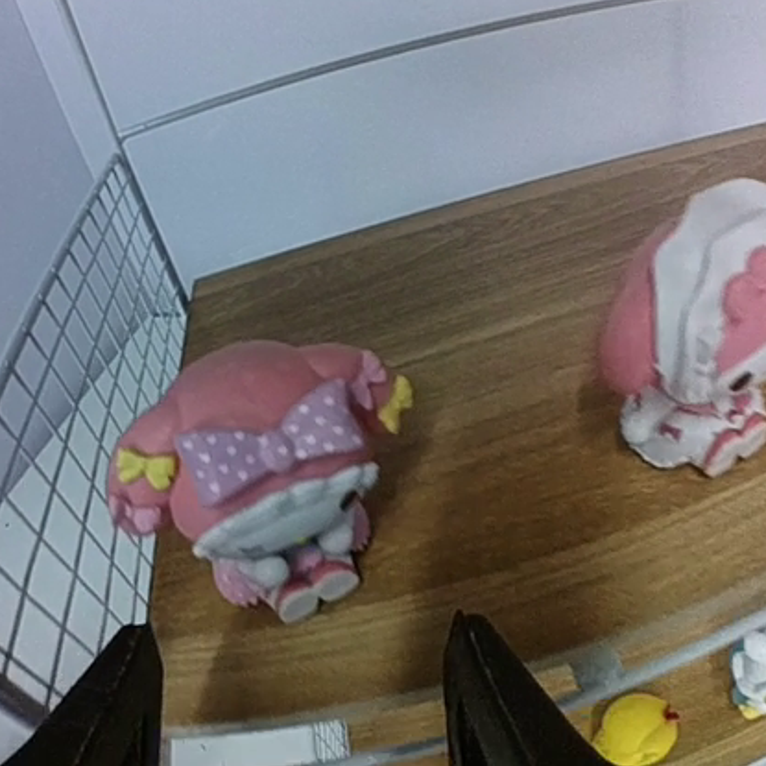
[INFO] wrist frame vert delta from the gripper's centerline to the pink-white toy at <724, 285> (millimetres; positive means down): -55
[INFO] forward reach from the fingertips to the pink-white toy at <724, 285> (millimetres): 24
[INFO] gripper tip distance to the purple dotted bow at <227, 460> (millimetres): 35
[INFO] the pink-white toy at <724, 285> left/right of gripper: right
